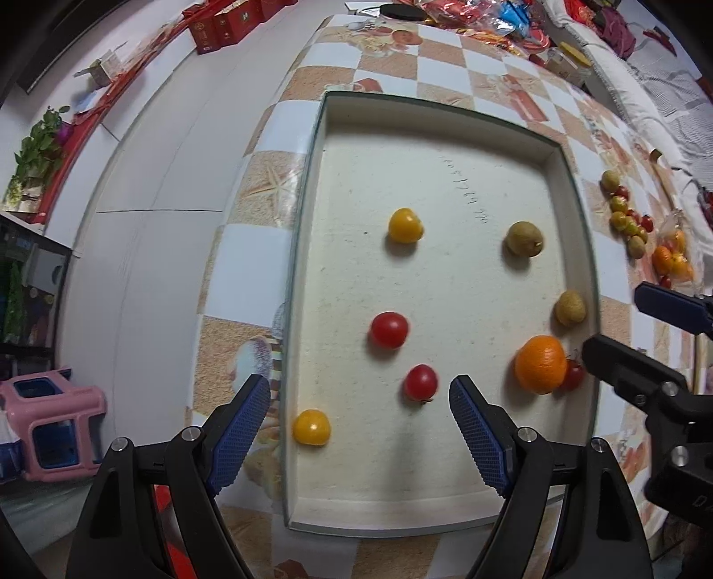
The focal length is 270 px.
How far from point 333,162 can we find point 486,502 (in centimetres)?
27.9

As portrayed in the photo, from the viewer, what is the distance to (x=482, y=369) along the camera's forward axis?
0.166m

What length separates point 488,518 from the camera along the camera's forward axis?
12.4cm

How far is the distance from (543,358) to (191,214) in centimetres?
100.8

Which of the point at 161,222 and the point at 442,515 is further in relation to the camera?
the point at 161,222

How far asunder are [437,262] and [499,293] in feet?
0.165

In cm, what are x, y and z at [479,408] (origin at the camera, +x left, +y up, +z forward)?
(-4.4, -3.8, 8.9)

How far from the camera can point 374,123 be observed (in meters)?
0.190

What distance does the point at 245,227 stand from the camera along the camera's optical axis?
176 mm

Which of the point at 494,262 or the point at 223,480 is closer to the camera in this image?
the point at 223,480

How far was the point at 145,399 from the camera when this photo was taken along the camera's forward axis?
0.690 metres

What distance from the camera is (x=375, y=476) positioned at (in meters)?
0.155

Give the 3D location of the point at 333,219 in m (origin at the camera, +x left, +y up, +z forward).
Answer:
(0.018, 0.057, 0.179)

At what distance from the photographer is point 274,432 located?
0.157 meters

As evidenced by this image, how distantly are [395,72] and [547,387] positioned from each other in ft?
1.051

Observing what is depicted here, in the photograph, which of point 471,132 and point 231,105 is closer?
point 471,132

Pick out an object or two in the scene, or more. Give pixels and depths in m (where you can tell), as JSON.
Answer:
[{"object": "shallow cream tray", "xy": [446, 134], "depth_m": 0.193}, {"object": "pink stool", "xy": [49, 427]}]

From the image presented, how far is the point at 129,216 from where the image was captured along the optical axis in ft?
2.592
